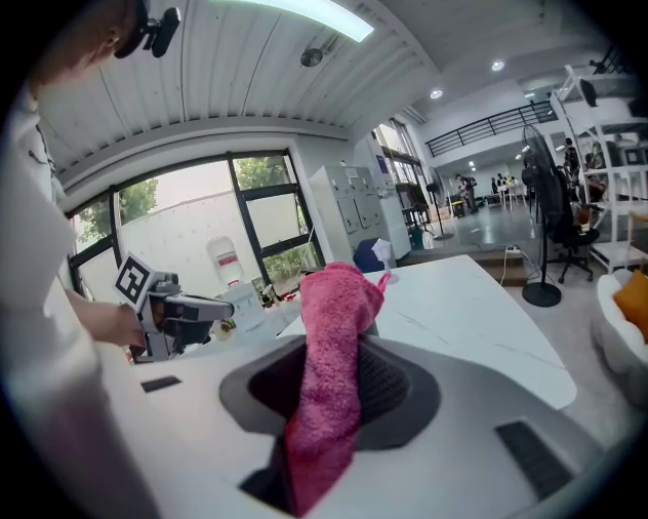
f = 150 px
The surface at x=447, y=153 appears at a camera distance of 4.589 m.
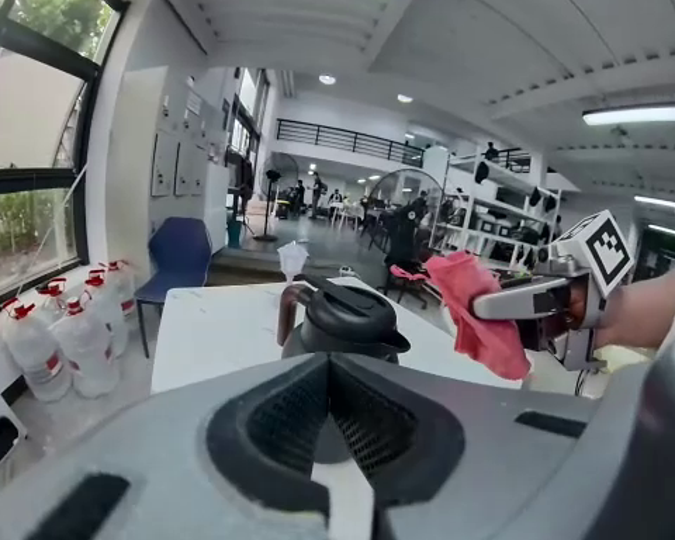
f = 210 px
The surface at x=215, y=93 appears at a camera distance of 2.069 m.
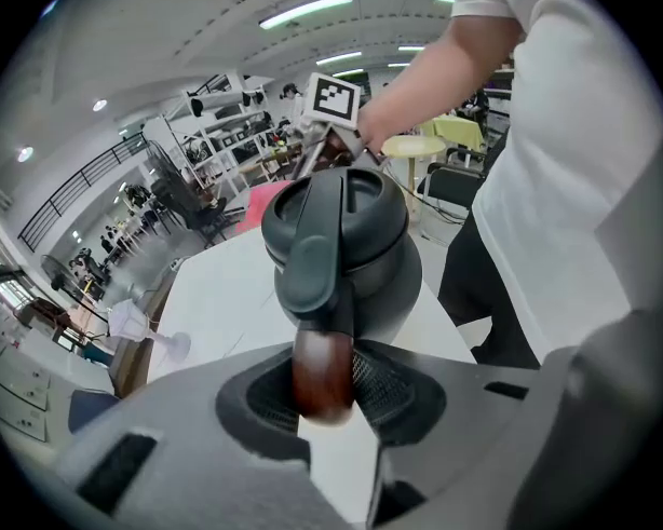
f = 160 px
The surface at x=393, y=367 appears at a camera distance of 0.068 m.
